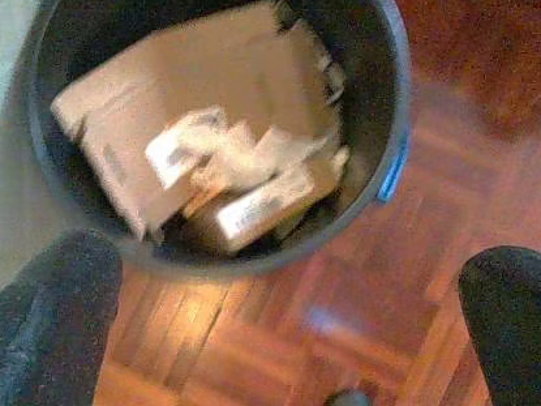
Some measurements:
The point at (35,375) — depth? -> 6.1 cm
By what amount is the point at (408,321) deeper than the point at (339,195)? -> 18.8 cm
From where this photo was taken, how far away is the point at (502,139)? -> 68.6 cm
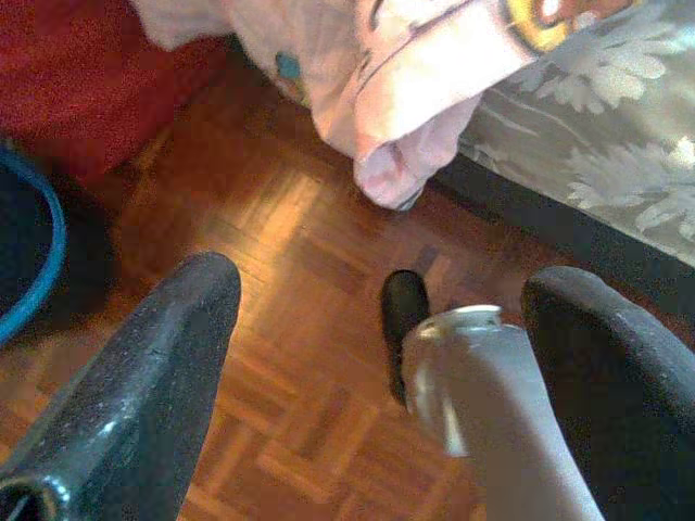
The point at (185,242) — depth? -> 65.7 cm
By what amount is the point at (380,442) deeper than the point at (376,23)? -> 42.6 cm
From where this photo was taken, how far away is the point at (323,223)? -> 65.1 cm
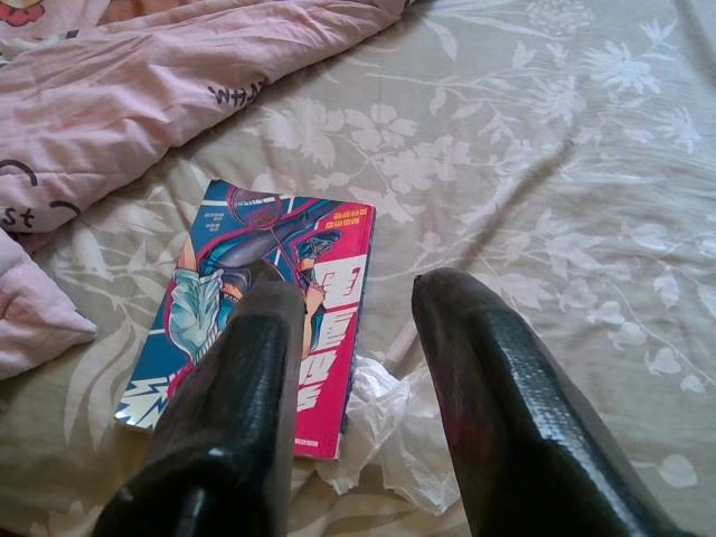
The point at (573,368) — depth? -> 33.5 cm
By what amount is the point at (176,106) deeper than the point at (371,460)? -> 11.7 cm
From where this photo was taken, how far away is the point at (159,28)? -> 47.1 cm
